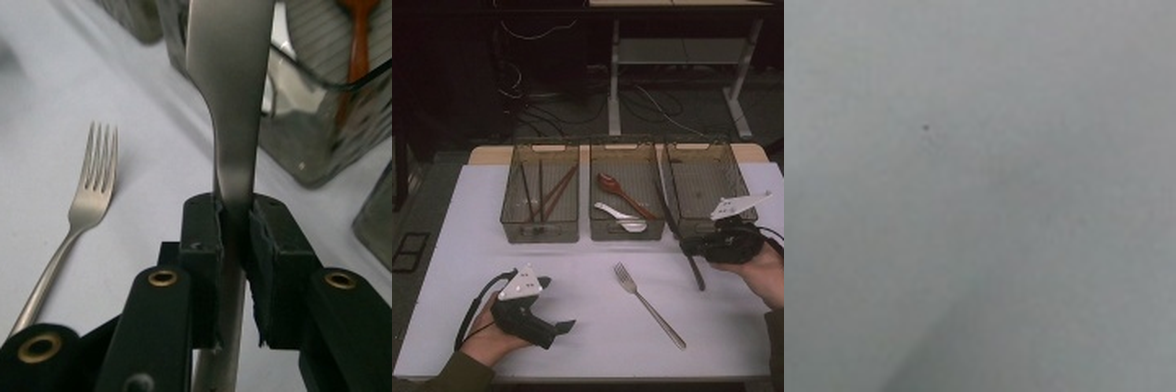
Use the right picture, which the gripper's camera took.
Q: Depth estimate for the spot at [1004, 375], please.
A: 0.123 m
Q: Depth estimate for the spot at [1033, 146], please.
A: 0.145 m
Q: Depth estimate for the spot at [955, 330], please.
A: 0.127 m
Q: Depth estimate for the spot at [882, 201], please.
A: 0.139 m
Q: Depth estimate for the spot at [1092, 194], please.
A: 0.139 m
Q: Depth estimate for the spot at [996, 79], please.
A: 0.153 m
